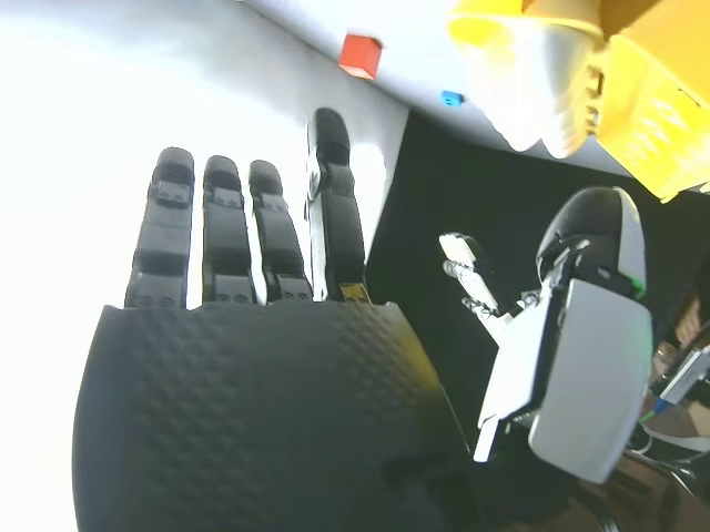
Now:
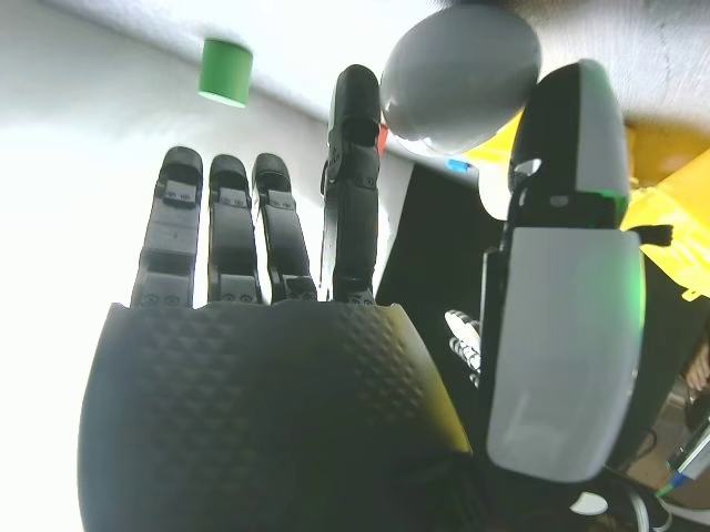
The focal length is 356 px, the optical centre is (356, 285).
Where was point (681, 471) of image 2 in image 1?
[663, 397]
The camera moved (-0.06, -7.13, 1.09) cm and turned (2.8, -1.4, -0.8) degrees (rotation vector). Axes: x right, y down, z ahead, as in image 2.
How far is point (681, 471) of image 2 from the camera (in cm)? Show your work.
Same point in image 1: (663, 397)
Lens distortion: too large to triangulate
Depth by eye ≈ 48.3 cm
